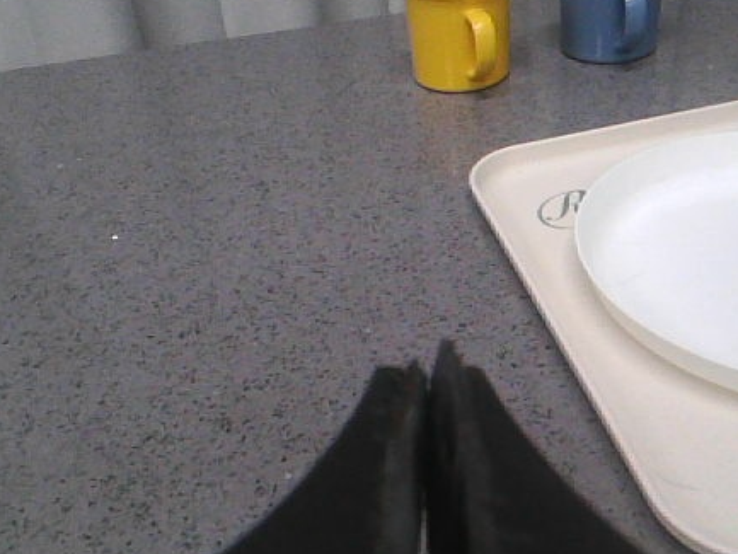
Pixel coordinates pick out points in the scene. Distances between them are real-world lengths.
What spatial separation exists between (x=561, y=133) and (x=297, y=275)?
7.74 inches

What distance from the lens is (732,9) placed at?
2.080 feet

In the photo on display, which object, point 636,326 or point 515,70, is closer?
point 636,326

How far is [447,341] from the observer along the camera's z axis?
1.100 ft

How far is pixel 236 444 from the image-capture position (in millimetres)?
321

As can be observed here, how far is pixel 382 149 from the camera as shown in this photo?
505 millimetres

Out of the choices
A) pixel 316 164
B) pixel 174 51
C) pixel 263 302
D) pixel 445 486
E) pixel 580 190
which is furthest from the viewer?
pixel 174 51

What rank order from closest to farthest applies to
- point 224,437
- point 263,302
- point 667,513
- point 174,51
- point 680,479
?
point 667,513 → point 680,479 → point 224,437 → point 263,302 → point 174,51

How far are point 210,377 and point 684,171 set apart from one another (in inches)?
10.21

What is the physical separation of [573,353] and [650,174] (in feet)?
0.479

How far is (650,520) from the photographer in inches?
10.62

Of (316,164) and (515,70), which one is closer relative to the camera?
(316,164)

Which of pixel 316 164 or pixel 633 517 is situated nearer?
pixel 633 517

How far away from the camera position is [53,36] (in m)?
0.671

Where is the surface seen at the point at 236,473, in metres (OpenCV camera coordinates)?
(-0.047, 0.070, 0.310)

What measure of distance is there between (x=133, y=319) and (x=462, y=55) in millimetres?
275

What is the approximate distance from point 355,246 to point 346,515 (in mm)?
341

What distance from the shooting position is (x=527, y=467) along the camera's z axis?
0.090 meters

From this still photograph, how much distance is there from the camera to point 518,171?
0.455 meters

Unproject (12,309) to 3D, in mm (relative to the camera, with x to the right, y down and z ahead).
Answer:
(-166, 15, 410)

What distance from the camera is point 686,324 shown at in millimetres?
339

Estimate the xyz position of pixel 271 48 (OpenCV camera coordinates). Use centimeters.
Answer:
(-7.7, -18.3, 66.9)
